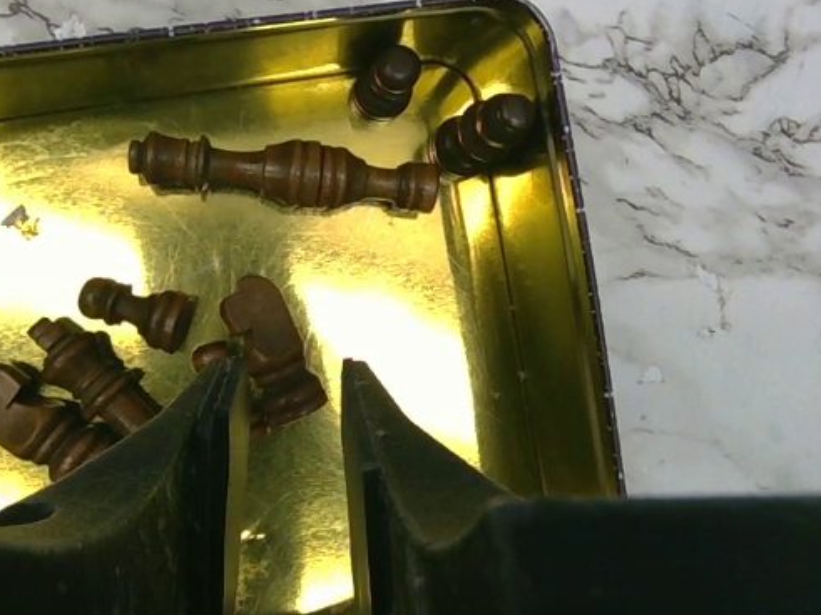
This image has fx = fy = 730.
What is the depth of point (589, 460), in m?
0.167
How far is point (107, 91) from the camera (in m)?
0.181
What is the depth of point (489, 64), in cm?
17.8
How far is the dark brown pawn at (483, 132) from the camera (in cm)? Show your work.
True span ≈ 1.5 cm
Endpoints: (469, 108), (500, 160)
Span in pixels = √((500 − 469)² + (160 − 108)²) = 61 px
Distance from the camera = focal length × true span ÷ span in pixels = 730 × 1.5 ÷ 61 = 18.0 cm
